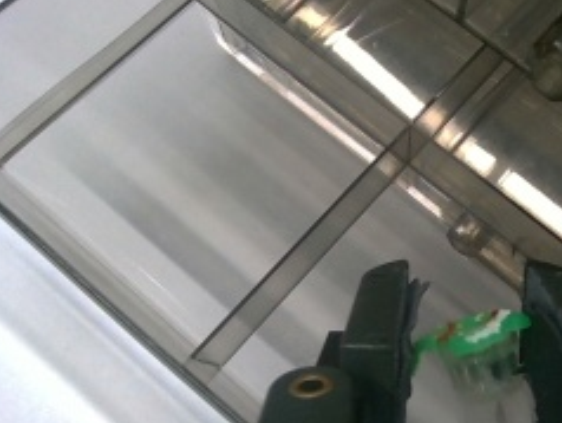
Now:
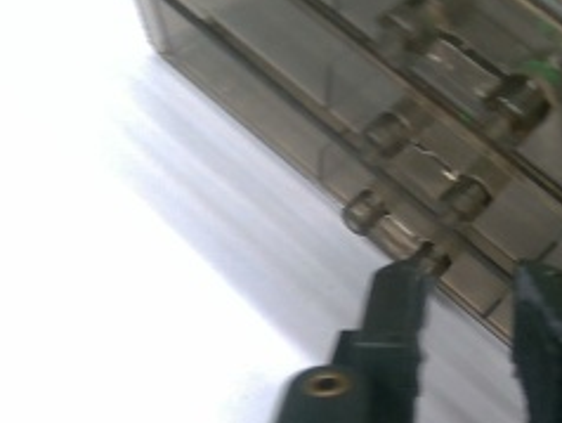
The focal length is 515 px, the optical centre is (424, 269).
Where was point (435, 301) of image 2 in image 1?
hidden
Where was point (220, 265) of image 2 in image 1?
[316, 290]
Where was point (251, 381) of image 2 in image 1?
hidden
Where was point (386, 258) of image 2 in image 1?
[489, 275]
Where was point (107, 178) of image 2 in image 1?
[193, 198]
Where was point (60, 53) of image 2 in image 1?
[133, 60]
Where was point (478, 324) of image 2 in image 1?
out of view
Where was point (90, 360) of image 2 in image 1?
[195, 398]
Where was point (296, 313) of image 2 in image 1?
hidden
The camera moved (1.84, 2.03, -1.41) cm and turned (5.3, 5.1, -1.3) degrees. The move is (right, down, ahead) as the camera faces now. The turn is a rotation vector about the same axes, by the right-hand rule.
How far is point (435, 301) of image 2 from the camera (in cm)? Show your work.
Same point in image 1: hidden, so can't triangulate
Estimated depth ≈ 16.9 cm
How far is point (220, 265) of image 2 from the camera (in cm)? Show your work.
Same point in image 1: (316, 290)
Lens distortion: small
Without the rotation = (316, 290) rotated by (-5.3, -5.1, 1.3) degrees = (265, 336)
Shift in y = 336 - 265 = 71 px
Pixels from centre = 336 - 269 = 67 px
Depth = (focal length · move down - pixels from centre · move ahead) / shift = (515 · 2.03 - 67 · (-1.41)) / 71 = (1045.45 - (-94.47)) / 71 = 1139.92 / 71 = 16.1 cm
